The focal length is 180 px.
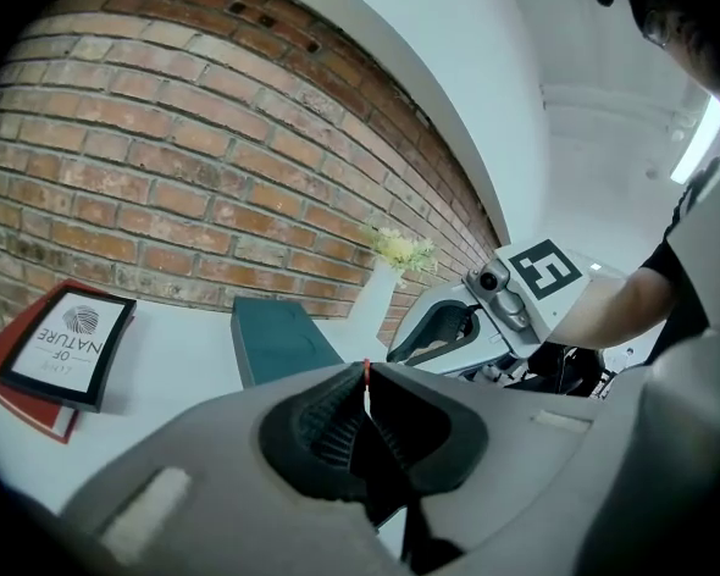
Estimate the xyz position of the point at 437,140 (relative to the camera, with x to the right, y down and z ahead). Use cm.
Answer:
(27.0, -50.9, 49.8)

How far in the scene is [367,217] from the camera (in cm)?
49.3

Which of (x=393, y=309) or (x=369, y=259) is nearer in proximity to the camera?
(x=369, y=259)

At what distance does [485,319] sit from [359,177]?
1.411 ft

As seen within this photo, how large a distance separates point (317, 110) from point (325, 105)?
0.023 metres

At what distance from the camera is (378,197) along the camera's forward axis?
1.582ft

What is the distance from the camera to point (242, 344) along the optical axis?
0.816 ft

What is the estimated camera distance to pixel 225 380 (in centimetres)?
23.9

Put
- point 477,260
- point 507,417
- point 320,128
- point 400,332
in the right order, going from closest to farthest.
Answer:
point 507,417 < point 400,332 < point 320,128 < point 477,260

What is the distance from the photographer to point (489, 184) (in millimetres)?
573

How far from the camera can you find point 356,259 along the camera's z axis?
53.7cm

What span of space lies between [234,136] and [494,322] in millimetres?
485

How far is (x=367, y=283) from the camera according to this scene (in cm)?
46.7

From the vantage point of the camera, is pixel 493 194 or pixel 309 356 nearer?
pixel 309 356

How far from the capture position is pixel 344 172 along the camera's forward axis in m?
0.396

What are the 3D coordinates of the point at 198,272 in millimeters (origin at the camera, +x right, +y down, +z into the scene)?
(-336, -26, 311)

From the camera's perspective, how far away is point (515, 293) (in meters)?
0.141

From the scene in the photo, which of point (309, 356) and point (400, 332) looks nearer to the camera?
point (400, 332)

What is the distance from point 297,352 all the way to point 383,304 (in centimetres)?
26.0

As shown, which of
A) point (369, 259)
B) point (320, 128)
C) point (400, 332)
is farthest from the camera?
point (369, 259)

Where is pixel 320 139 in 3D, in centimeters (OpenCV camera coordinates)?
(-8.9, -32.4, 32.8)

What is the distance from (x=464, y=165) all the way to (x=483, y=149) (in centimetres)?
11.2

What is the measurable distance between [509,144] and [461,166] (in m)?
0.253
